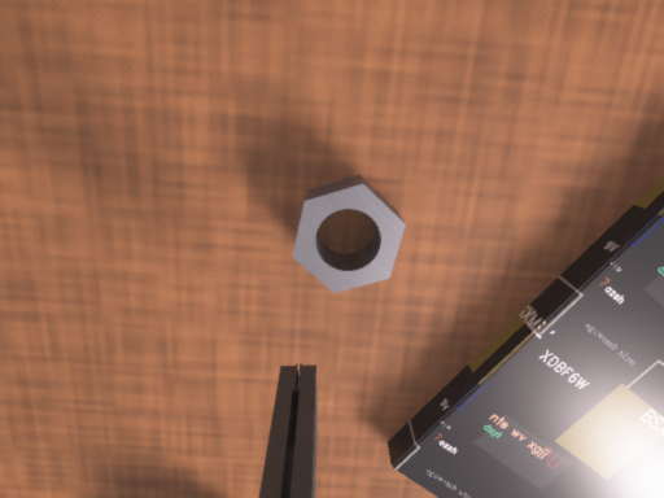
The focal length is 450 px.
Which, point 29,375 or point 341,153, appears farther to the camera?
point 29,375

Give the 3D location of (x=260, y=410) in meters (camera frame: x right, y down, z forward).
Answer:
(-0.035, 0.078, 0.220)

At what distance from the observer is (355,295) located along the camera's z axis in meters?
0.20

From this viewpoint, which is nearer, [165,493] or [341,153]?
[341,153]

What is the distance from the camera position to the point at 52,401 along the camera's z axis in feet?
0.71

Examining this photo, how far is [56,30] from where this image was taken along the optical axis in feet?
0.54

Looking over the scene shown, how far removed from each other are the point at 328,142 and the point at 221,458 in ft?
0.54

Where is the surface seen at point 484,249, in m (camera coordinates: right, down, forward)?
(0.065, 0.000, 0.193)

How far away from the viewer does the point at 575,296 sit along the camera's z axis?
18.4 centimetres

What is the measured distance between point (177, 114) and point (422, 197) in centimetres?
10.2

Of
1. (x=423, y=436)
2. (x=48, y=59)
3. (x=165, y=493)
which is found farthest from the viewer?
(x=165, y=493)

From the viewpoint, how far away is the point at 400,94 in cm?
17.3

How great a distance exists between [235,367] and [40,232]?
101mm

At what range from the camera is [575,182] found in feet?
0.60

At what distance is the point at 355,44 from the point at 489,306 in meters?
0.12

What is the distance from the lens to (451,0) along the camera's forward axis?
163 mm

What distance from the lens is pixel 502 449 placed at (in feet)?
0.68
